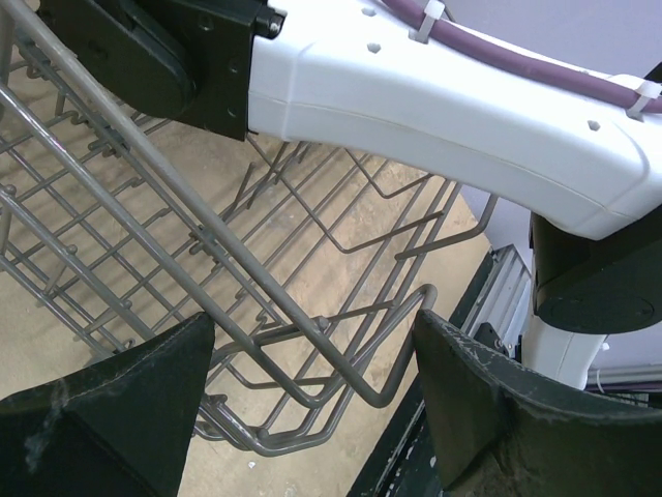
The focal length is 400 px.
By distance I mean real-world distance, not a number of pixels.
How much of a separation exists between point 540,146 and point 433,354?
10.2 cm

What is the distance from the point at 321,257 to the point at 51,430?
384mm

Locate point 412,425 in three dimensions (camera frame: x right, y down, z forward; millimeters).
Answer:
(88, 199, 462)

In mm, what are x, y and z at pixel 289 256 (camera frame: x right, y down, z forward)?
(-49, 4, 416)

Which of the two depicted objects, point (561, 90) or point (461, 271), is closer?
point (561, 90)

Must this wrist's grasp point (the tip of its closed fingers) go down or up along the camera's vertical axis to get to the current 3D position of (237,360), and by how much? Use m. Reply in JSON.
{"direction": "down", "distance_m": 0.070}

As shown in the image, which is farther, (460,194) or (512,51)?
(460,194)

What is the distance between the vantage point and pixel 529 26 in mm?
546

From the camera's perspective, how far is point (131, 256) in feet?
1.027

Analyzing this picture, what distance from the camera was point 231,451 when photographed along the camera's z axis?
0.324 metres

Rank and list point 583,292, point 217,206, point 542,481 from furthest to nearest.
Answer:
point 217,206
point 583,292
point 542,481

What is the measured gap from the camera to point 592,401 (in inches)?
2.54

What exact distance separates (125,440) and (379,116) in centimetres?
14.0

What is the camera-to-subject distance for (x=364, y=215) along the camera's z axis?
50.9cm

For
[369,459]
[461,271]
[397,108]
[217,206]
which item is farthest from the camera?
[461,271]

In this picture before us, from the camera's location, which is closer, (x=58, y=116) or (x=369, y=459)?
(x=58, y=116)

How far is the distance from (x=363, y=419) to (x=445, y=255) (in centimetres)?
28.1

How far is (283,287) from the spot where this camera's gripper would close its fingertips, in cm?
25.3

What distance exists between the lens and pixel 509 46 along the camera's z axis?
0.554 feet

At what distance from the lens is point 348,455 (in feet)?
1.293

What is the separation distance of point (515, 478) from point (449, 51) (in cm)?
15.0

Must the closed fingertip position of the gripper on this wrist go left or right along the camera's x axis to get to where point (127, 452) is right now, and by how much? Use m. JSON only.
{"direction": "left", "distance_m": 0.036}

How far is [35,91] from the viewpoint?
299mm

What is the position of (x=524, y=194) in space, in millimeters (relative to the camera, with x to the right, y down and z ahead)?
(88, -27, 186)

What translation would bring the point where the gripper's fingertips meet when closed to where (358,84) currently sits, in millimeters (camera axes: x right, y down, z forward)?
(17, -89, 6)

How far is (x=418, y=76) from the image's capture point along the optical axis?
0.497 feet

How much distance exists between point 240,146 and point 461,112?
0.301 meters
